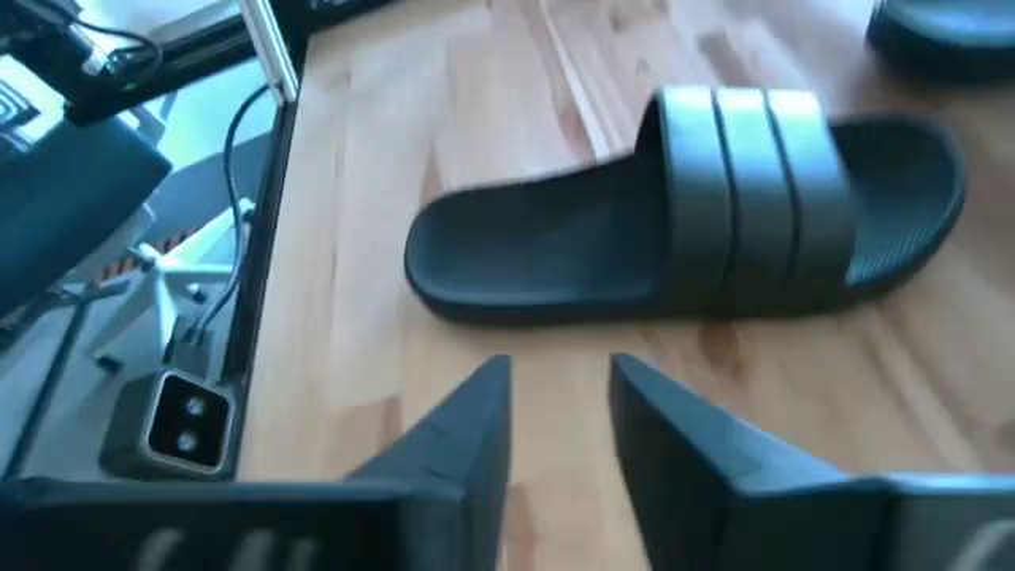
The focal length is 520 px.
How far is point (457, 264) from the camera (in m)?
0.257
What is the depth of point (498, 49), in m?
0.408
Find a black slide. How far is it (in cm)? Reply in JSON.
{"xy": [766, 214], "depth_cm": 19.6}
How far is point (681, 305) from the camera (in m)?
0.223
